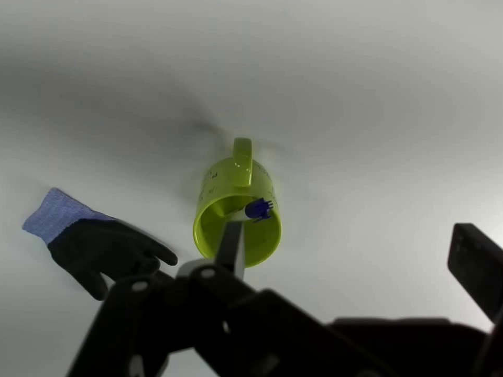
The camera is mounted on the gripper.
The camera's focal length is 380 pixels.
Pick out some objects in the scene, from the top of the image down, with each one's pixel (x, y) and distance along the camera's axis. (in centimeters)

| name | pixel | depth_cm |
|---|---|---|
| yellow-green mug | [232, 183] | 36.0 |
| black and blue glove | [86, 243] | 44.1 |

